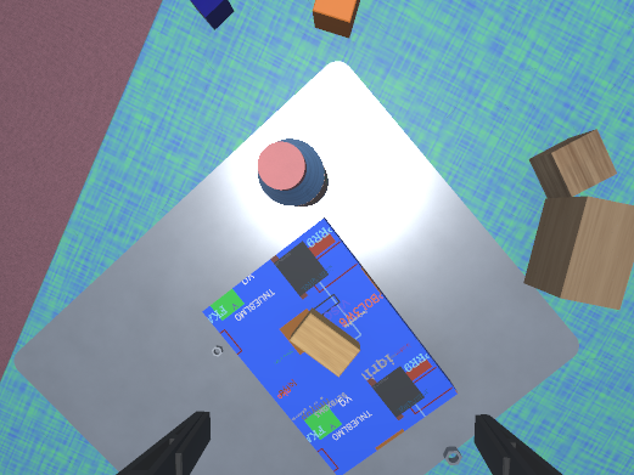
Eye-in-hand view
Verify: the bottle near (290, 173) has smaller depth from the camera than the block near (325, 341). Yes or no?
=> yes
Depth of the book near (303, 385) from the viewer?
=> 389 mm
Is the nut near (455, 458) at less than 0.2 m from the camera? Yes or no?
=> no
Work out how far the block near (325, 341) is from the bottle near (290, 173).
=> 172 mm
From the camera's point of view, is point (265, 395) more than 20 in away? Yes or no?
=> no
